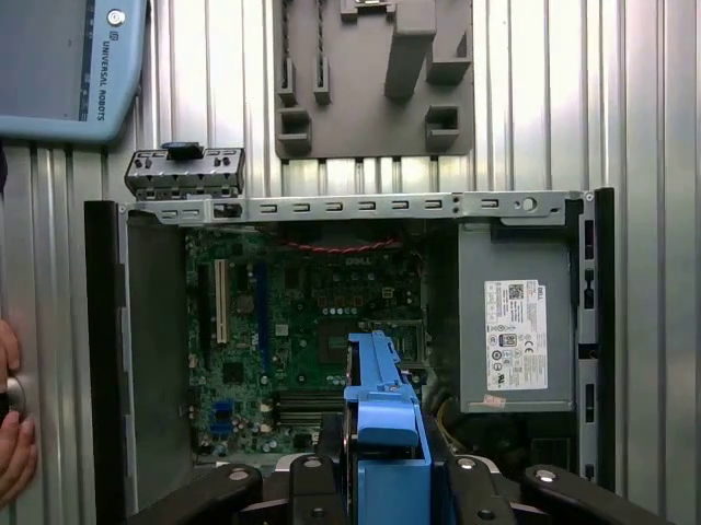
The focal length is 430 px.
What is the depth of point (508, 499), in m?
0.10
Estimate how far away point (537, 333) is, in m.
0.30
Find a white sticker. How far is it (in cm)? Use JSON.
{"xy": [515, 303], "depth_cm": 30.2}
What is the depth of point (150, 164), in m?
0.33
